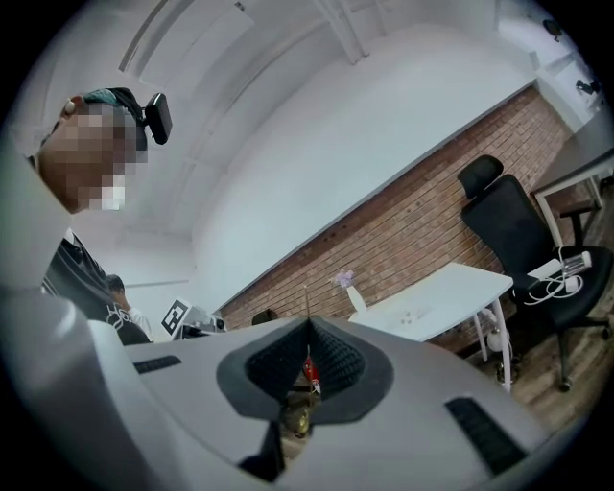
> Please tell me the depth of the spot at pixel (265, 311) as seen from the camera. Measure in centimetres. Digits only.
145
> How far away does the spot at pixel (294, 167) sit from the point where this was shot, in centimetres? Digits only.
126
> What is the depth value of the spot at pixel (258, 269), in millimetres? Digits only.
1452
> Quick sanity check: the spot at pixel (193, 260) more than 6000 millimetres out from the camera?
no
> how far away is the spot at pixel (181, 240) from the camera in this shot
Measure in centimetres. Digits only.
251
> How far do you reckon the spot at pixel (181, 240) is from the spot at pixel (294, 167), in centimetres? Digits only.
293
